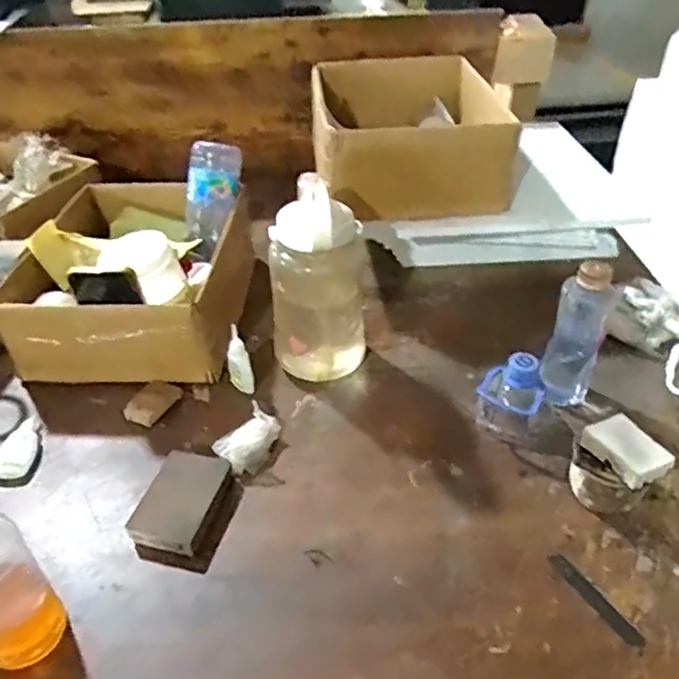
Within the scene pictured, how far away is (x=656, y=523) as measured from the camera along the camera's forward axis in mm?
595

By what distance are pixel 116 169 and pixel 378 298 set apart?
2.006 ft

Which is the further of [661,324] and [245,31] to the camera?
[245,31]

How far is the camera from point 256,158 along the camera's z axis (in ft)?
3.593

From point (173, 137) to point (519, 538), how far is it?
94.9 centimetres

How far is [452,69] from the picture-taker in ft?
3.110

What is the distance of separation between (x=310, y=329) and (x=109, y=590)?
13.44 inches

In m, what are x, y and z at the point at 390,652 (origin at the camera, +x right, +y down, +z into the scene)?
(0.043, 0.264, 0.517)

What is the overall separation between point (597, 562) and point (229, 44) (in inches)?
36.56

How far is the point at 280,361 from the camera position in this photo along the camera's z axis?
2.532ft

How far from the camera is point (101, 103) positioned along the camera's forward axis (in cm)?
105.4

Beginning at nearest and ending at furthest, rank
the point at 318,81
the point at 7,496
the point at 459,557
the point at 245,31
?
1. the point at 459,557
2. the point at 7,496
3. the point at 318,81
4. the point at 245,31

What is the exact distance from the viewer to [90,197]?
2.925ft

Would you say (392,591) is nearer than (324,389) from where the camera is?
Yes

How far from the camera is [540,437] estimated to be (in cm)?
68.8

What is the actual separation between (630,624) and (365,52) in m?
0.889

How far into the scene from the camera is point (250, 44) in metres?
1.045

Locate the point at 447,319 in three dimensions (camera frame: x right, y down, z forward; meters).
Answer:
(0.151, -0.029, 0.860)

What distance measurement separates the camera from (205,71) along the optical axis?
1057mm

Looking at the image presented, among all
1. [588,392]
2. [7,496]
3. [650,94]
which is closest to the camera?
[7,496]

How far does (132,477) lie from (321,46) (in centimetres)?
76.1

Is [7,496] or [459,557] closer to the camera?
[459,557]

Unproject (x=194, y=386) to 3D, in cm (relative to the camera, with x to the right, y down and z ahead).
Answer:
(-17.4, 5.6, 73.6)
